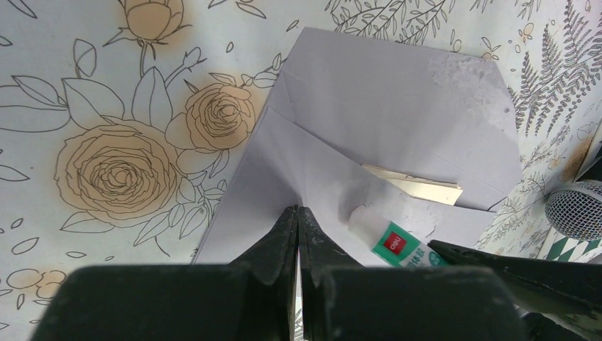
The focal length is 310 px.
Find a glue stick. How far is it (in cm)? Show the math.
Position in the image: (397, 248)
Edges: (385, 260), (405, 231)
Apparent span = √((405 - 385)² + (260 - 231)²) = 35 px
Physical span ≈ 1.8 cm
Depth = focal length · physical span / apparent span = 310 · 1.8 / 35 = 15.9 cm
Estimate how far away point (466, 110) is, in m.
0.178
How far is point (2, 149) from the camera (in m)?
0.090
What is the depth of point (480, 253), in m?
0.136
